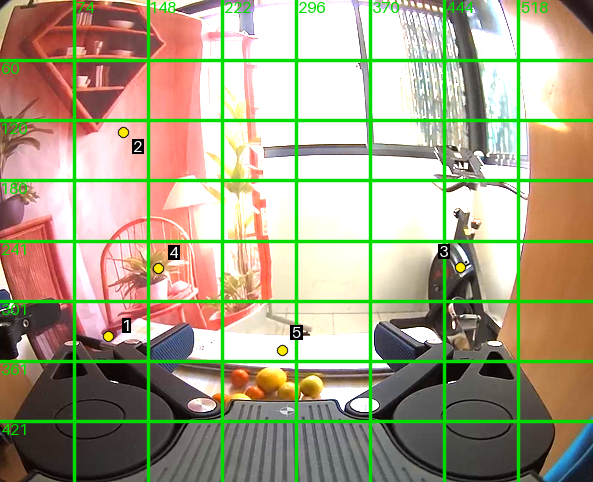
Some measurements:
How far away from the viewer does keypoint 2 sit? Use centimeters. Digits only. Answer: 75.7
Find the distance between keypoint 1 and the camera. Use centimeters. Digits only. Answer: 82.8
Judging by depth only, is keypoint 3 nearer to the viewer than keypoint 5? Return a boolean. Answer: false
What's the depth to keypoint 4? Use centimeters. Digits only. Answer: 97.8
